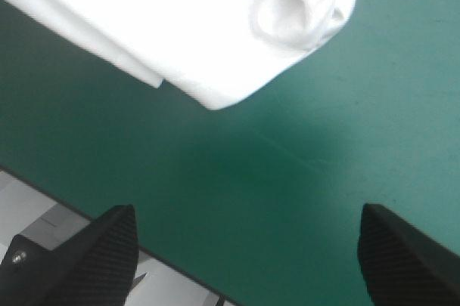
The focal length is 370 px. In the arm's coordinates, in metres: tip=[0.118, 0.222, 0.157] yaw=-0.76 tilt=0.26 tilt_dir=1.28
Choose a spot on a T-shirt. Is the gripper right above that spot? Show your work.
T-shirt: pixel (226, 30)
Spot straight below the gripper: (260, 174)
Error right in the picture ≈ -0.017 m
Error up in the picture ≈ 0.072 m
Picture right, in the arm's axes = (cos(yaw), sin(yaw)) = (cos(-0.76), sin(-0.76)) = (0.725, -0.689)
Picture up, in the arm's axes = (-sin(yaw), cos(yaw)) = (0.689, 0.725)
Move = error right × picture right + error up × picture up = -0.017 × (0.725, -0.689) + 0.072 × (0.689, 0.725) = (0.037, 0.064) m
Goal = tip + move = (0.118, 0.222) + (0.037, 0.064) = (0.155, 0.286) m
Distance to move = √(0.037² + 0.064²) = 0.074 m
Lined up (within 0.02 m)? 0.074 ≥ 0.02, so no
